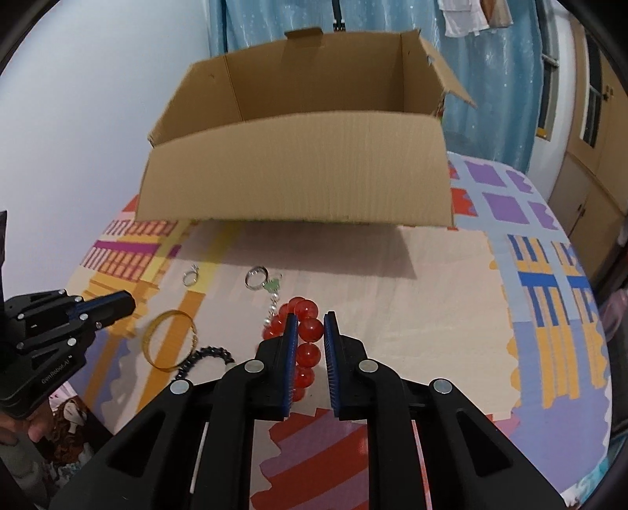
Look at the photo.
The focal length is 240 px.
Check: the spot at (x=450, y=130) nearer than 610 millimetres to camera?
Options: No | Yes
No
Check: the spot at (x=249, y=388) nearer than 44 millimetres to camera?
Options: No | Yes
No
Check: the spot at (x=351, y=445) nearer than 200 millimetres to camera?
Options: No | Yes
Yes
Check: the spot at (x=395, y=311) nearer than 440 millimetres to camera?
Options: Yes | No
Yes
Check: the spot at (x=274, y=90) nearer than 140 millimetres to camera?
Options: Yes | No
No
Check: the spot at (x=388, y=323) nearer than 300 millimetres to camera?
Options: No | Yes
Yes
